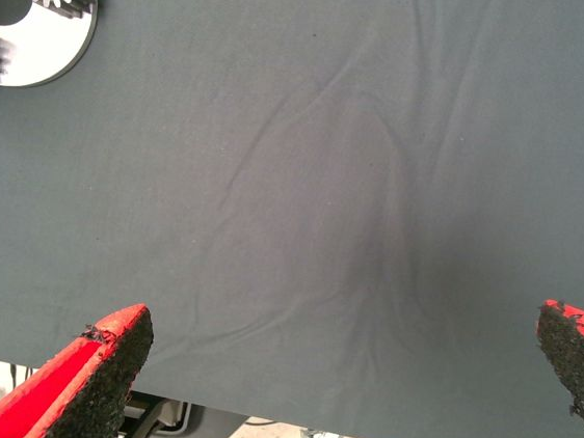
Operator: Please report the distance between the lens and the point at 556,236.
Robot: 340 millimeters
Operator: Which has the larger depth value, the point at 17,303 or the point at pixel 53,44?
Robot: The point at 17,303
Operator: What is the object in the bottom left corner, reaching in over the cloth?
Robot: a red gripper finger with a rough black pad
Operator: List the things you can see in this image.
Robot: dark cloth, shiny round object, two red and black gripper fingers, items past the cloth's edge
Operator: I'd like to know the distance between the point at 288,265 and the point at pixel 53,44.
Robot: 256 millimeters
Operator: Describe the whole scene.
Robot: A camera looks down on a dark grey, slightly wrinkled cloth that is mostly bare. A shiny round object with a dark edge is partly visible in one corner, and two red gripper fingers with rough black pads reach in from the sides. Beyond the cloth's edge, some dark equipment and a bit of floor can be seen.
